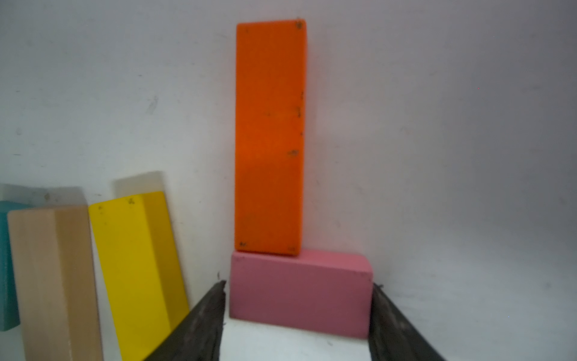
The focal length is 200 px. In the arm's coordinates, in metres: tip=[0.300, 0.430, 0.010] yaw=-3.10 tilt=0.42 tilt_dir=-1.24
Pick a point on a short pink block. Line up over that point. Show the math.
Short pink block: at (299, 294)
Going straight down, the gripper lands at: (298, 296)
Error right in the image ≈ 0.001 m
Error up in the image ≈ 0.010 m
Image right, in the arm's axes = (cos(yaw), sin(yaw)) = (cos(-3.10), sin(-3.10)) = (-0.999, -0.042)
Image up, in the arm's axes = (-sin(yaw), cos(yaw)) = (0.042, -0.999)
Move = error right × image right + error up × image up = 0.001 × (-0.999, -0.042) + 0.010 × (0.042, -0.999) = (-0.001, -0.010) m
Target = tip + move = (0.300, 0.430) + (-0.001, -0.010) = (0.299, 0.420) m
Distance to move = √((-0.001)² + (-0.010)²) = 0.010 m
Lined up before moving (within 0.02 m)? 0.010 < 0.02, so yes
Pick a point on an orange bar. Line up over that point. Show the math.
Orange bar: at (268, 137)
Going straight down, the gripper lands at: (298, 296)
Error right in the image ≈ -0.011 m
Error up in the image ≈ 0.068 m
Image right, in the arm's axes = (cos(yaw), sin(yaw)) = (cos(-3.10), sin(-3.10)) = (-0.999, -0.042)
Image up, in the arm's axes = (-sin(yaw), cos(yaw)) = (0.042, -0.999)
Move = error right × image right + error up × image up = -0.011 × (-0.999, -0.042) + 0.068 × (0.042, -0.999) = (0.014, -0.067) m
Target = tip + move = (0.300, 0.430) + (0.014, -0.067) = (0.314, 0.363) m
Distance to move = √(0.014² + (-0.067)²) = 0.068 m
Lined up before moving (within 0.02 m)? 0.068 ≥ 0.02, so no
